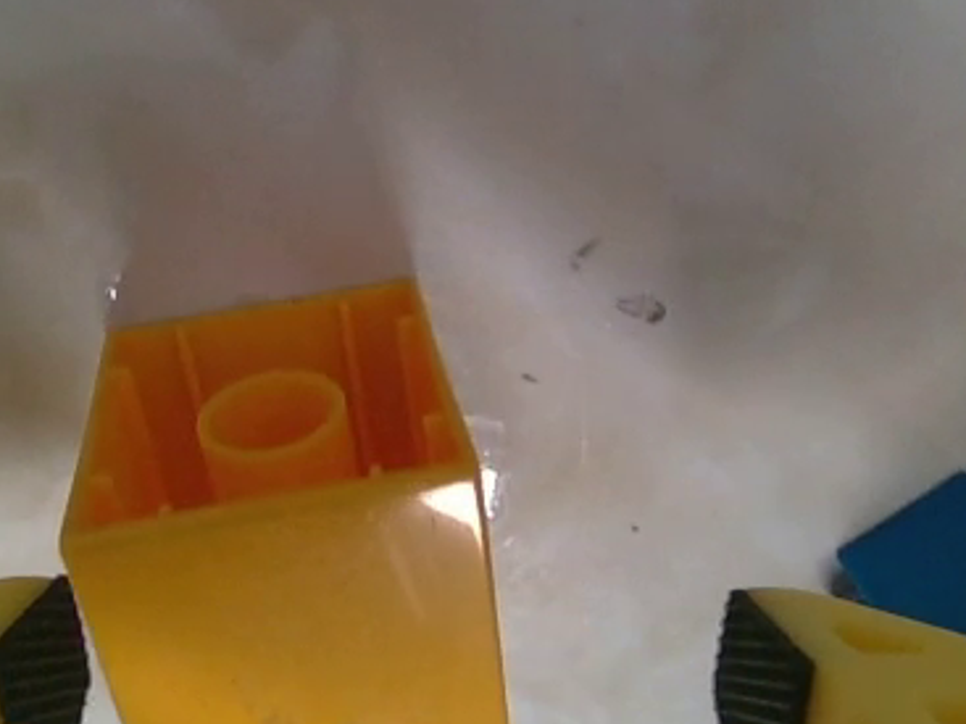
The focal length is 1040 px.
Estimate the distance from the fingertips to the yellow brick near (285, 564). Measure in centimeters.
The gap is 2.0 cm.
